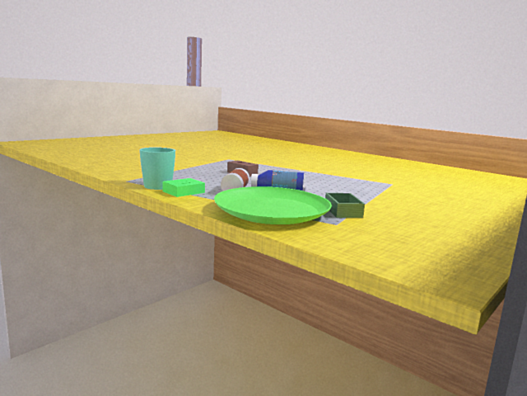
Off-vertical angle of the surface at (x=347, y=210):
0 degrees
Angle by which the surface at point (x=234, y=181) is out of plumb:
1 degree
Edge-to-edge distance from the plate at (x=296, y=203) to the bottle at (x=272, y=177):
0.5 centimetres
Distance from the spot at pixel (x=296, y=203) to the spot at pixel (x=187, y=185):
23.1 centimetres
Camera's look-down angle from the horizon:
14 degrees
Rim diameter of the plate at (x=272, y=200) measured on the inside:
21.6 centimetres
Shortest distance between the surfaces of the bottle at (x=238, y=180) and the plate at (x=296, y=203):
1.1 centimetres
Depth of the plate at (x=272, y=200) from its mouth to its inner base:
1.7 centimetres
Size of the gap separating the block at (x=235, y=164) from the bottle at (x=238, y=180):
9.4 centimetres
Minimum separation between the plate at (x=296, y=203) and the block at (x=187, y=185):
7.7 centimetres
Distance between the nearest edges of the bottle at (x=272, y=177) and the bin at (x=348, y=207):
6.3 centimetres
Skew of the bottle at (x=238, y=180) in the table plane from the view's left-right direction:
79 degrees
